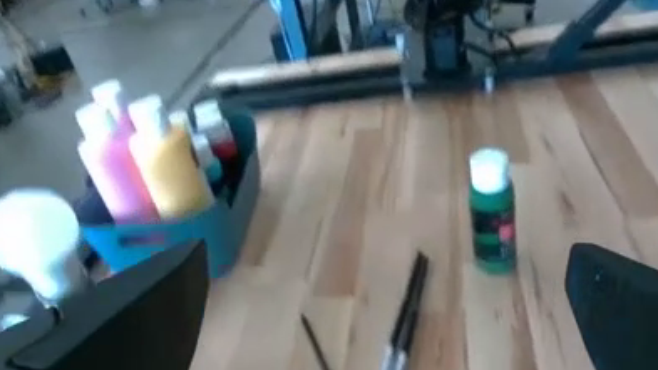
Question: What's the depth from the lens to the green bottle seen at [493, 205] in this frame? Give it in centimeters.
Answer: ~39.7 cm

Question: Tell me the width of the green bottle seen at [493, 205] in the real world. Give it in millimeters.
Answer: ~32 mm

